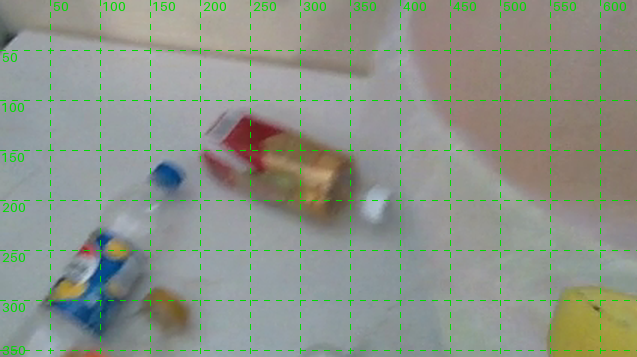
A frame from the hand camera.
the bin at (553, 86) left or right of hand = Right
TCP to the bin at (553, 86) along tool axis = 0.31 m
